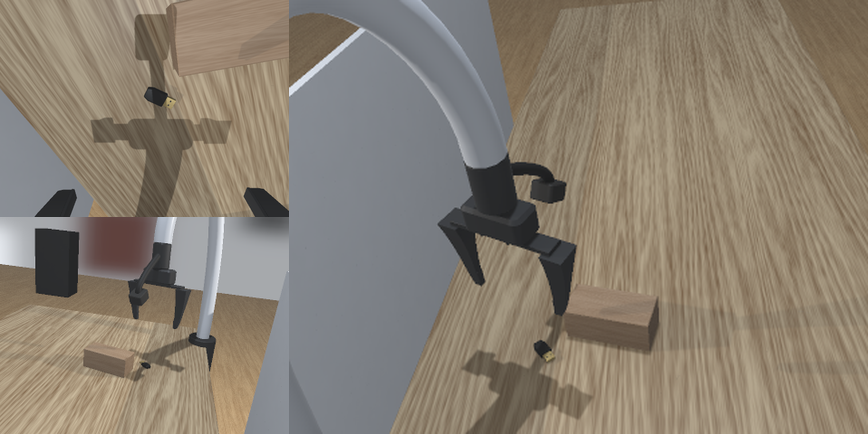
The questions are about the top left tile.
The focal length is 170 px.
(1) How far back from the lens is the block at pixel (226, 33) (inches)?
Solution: About 5.1 inches.
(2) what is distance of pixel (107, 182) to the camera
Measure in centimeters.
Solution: Somewhere near 27.1 centimeters.
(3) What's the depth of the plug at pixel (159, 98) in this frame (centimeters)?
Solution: 19.7 centimeters.
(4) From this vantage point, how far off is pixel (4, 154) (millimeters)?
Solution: Around 426 millimeters.
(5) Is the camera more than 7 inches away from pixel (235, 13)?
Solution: no
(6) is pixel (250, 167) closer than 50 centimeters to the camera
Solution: yes
